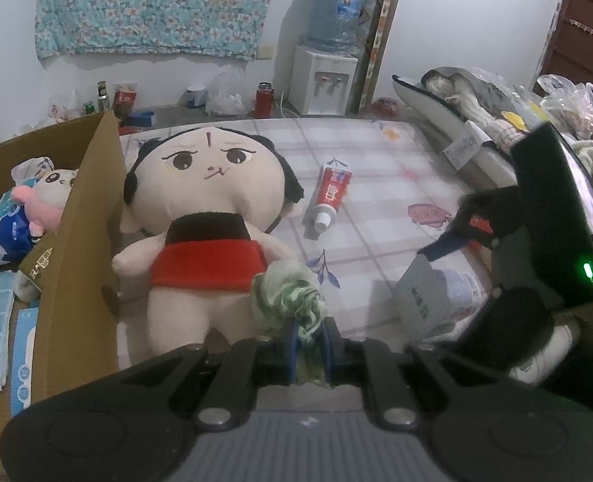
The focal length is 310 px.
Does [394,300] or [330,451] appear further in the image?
[394,300]

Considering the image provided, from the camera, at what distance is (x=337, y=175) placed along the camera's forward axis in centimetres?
40.3

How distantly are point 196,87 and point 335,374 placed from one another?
1742 millimetres

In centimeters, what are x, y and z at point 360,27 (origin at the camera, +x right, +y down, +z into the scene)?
(32.0, -110.3, 130.1)

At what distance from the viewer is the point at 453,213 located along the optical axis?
392mm

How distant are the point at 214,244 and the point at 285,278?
0.101 metres

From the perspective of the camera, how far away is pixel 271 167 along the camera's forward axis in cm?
26.2

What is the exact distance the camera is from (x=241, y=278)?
8.23 inches

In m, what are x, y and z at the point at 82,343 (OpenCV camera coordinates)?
(-0.141, 0.066, 0.160)

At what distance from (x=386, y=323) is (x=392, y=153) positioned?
320mm

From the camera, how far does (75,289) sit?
0.558 ft

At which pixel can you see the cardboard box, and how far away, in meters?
[82,233], 0.197 meters

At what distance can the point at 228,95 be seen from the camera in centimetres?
146.7

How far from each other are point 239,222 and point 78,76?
5.713 ft

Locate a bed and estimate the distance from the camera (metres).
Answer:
[389,166], 0.450 metres

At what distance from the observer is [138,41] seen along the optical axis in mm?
1198

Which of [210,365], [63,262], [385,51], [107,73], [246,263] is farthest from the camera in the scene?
[385,51]

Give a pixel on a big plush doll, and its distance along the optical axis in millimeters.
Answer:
(208, 217), 224 millimeters

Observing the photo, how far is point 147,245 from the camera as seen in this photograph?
0.723 ft

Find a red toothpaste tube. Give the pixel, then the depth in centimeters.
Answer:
[331, 194], 35.9 centimeters

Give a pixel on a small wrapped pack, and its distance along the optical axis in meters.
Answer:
[436,296], 0.219 meters

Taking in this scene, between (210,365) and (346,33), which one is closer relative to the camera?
(210,365)
